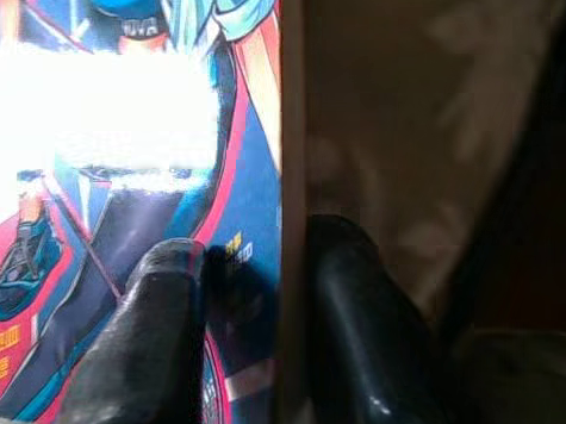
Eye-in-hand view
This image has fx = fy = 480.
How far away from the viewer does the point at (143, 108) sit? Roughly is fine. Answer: 12 cm
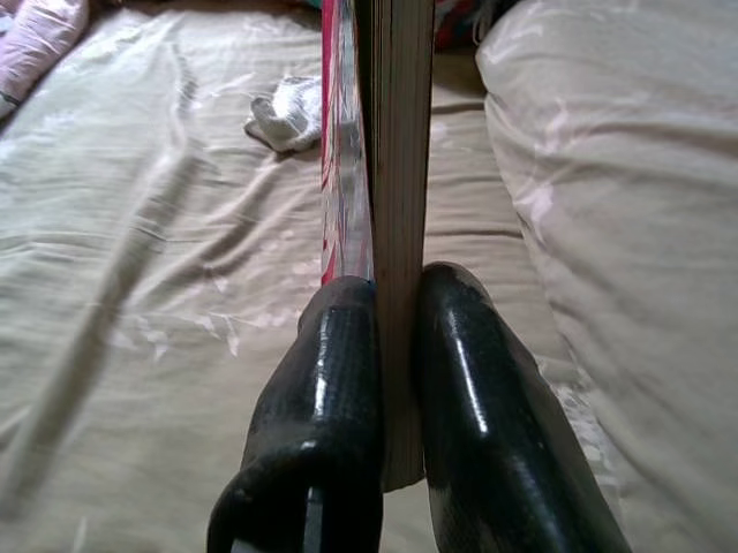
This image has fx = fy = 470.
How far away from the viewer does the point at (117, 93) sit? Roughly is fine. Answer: 69 cm
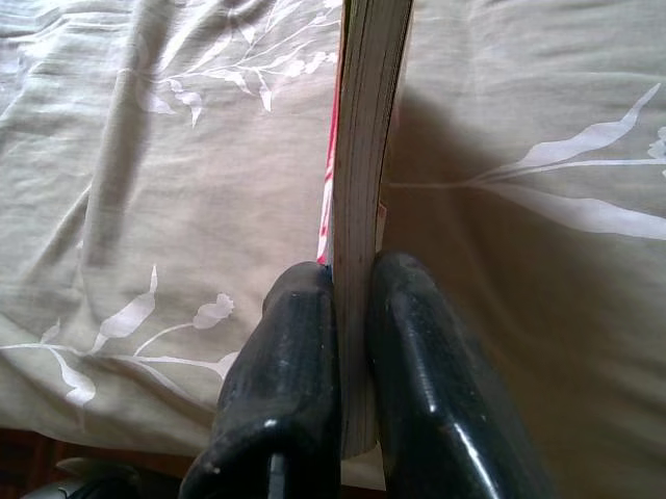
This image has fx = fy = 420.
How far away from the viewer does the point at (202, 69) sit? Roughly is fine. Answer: 33 cm
